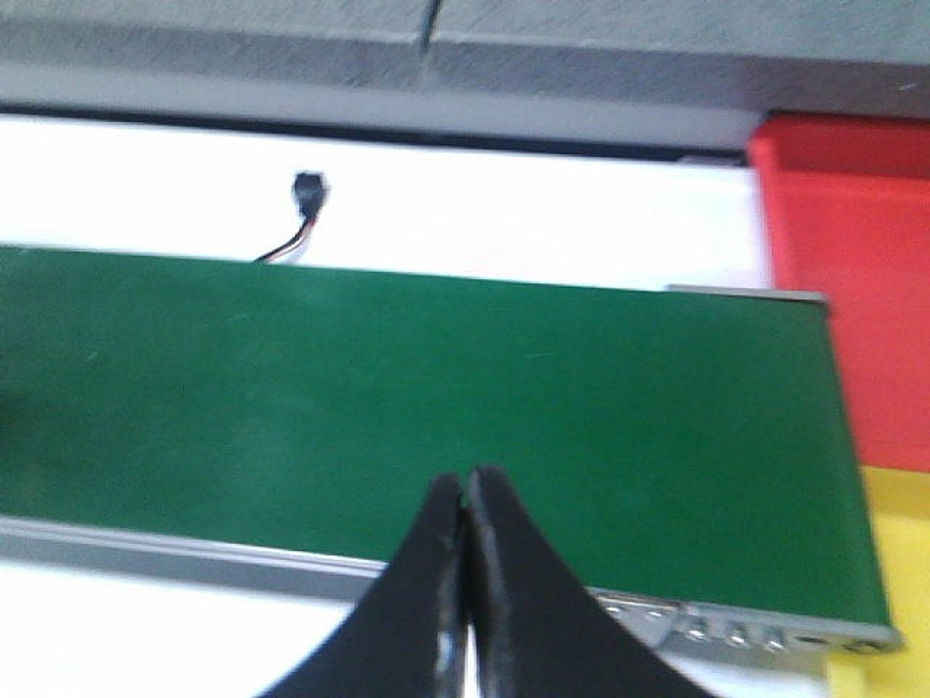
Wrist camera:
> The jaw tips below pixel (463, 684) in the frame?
No
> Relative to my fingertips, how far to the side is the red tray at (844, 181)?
Right: 24.8 cm
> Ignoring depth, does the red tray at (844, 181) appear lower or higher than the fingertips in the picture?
Higher
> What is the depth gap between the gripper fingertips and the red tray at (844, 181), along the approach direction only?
36.9 cm
